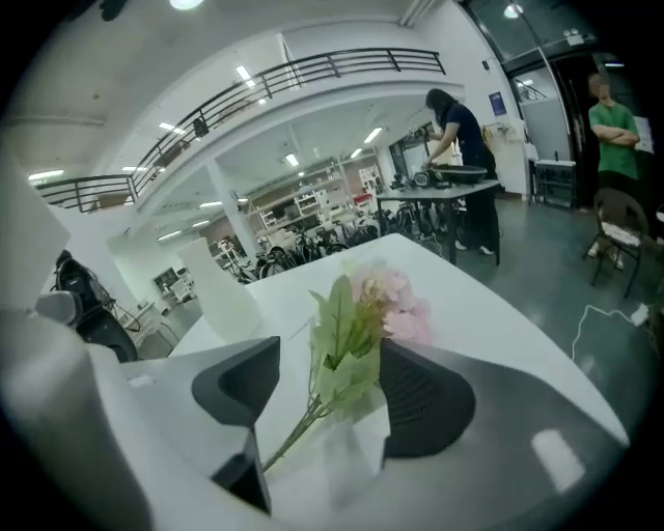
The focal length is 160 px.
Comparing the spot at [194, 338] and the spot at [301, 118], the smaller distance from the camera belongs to the spot at [194, 338].
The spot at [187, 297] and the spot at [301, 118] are 5.11 m apart.
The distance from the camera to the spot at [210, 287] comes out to 0.24 m.
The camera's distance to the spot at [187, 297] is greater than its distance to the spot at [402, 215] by 1.36 m.
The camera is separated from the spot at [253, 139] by 2.12 m.
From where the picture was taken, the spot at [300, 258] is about 2.15 m away.
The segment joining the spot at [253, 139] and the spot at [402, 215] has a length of 2.76 m.
